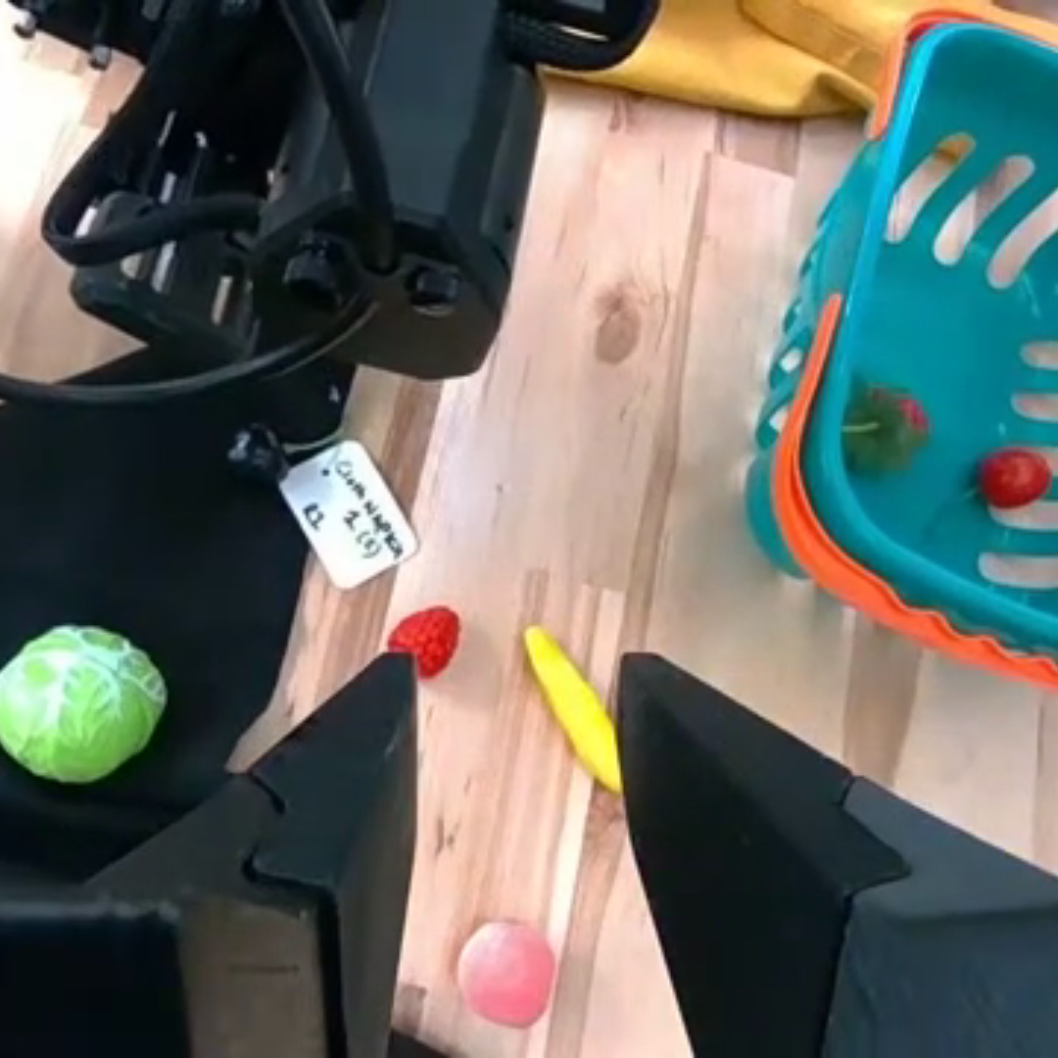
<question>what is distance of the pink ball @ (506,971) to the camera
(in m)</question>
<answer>approx. 0.315 meters</answer>
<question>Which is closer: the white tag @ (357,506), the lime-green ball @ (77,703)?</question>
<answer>the lime-green ball</answer>
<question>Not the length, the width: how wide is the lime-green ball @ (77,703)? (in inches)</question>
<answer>approx. 1.9 inches</answer>
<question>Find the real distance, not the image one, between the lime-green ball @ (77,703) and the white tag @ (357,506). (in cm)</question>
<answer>approx. 12.3 centimeters</answer>
